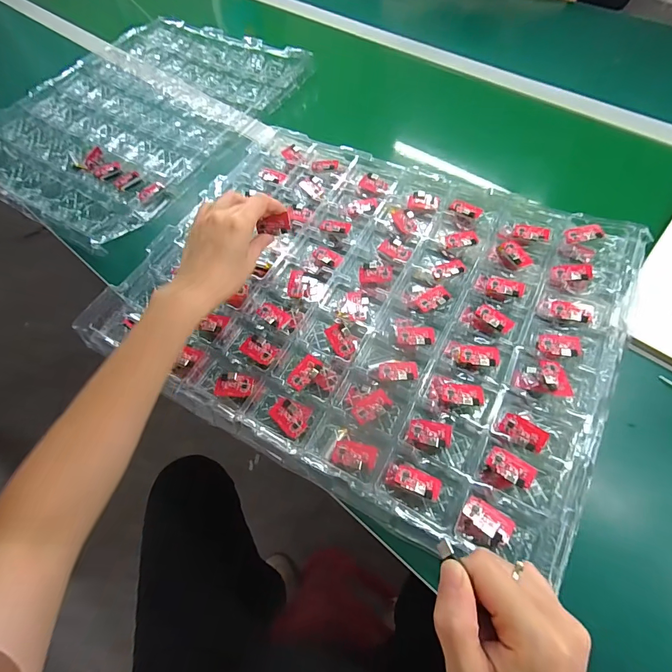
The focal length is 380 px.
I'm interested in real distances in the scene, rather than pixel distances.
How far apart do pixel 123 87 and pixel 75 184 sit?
0.772 feet

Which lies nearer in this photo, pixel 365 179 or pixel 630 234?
pixel 630 234

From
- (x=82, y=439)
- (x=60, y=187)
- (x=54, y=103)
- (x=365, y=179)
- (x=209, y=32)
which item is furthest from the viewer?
(x=209, y=32)

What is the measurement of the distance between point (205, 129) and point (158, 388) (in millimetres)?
460

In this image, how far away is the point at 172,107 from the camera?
24.50 inches

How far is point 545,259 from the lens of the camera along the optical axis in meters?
0.413

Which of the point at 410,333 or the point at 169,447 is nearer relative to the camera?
the point at 410,333

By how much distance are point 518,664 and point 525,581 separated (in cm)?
3.7

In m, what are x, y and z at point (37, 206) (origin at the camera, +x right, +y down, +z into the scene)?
(-0.407, -0.177, 0.517)

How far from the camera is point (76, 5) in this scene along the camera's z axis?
104.1 cm

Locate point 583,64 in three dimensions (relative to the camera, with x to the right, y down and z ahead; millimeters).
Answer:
(458, -503, 700)

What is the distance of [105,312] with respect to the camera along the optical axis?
1.347 feet

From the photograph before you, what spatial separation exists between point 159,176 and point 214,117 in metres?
0.149

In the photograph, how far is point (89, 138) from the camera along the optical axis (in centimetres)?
58.8

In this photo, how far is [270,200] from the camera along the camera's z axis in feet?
1.158

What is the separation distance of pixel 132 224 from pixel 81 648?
1172mm

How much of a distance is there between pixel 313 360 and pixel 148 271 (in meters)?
0.223

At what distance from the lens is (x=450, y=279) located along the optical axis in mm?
406

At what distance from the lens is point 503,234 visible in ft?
1.435

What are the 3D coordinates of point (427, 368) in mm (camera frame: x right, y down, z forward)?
(86, 31, 355)

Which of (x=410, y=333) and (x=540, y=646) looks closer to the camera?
(x=540, y=646)

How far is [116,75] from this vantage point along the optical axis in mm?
664

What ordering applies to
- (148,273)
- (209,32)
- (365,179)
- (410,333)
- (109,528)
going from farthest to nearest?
(109,528)
(209,32)
(365,179)
(148,273)
(410,333)
